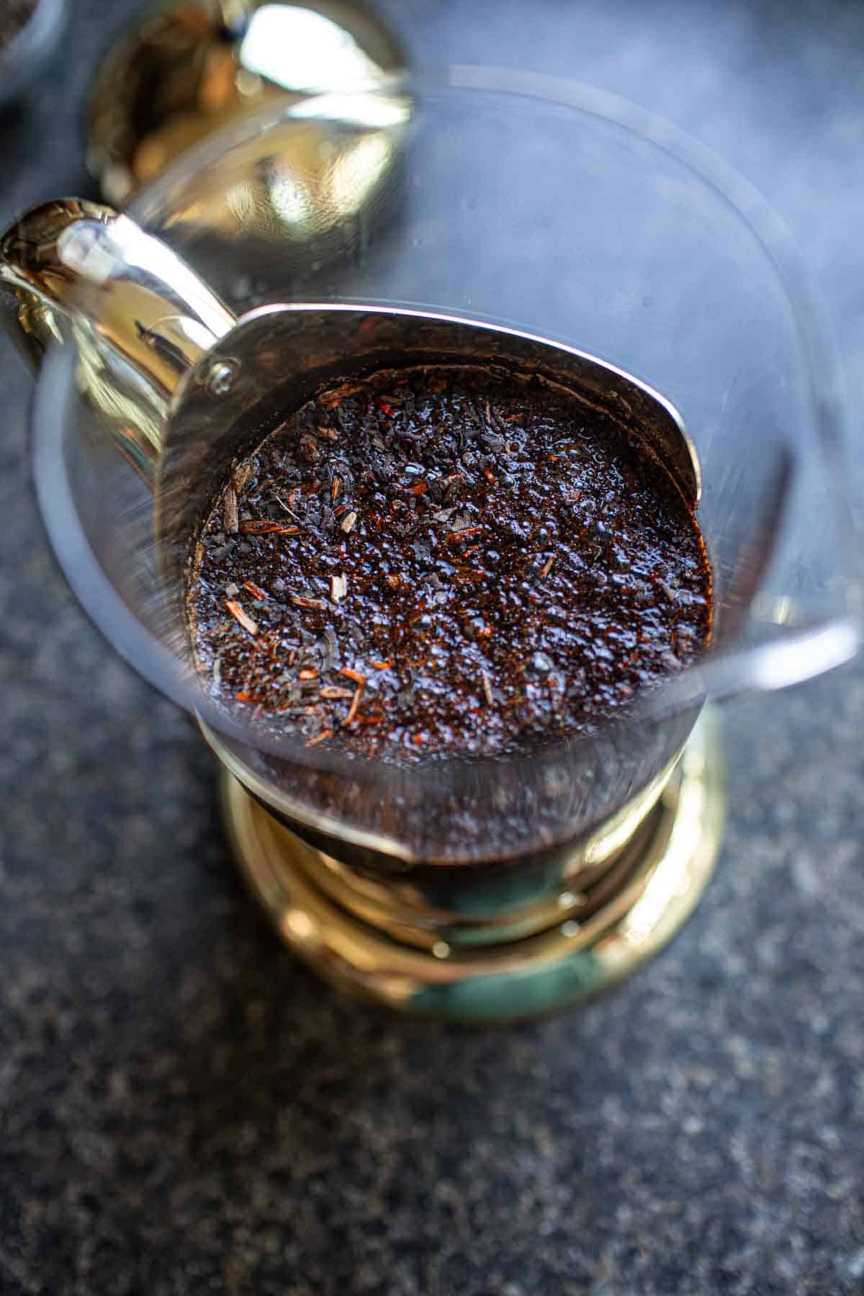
Along the viewing direction, how far away is the gold metal base ring at (509, 962)?
(A) 66.1 cm (B) 41.9 cm
(B)
What's the dark brown tea grounds at (446, 567)'s width?
(A) 6.5 cm (B) 9.2 cm (C) 13.0 cm
(B)
Tell me the distance from the viewpoint to the dark brown tea grounds at (446, 567).
(A) 74.9 cm (B) 158.2 cm (C) 16.8 cm (D) 35.5 cm
(D)
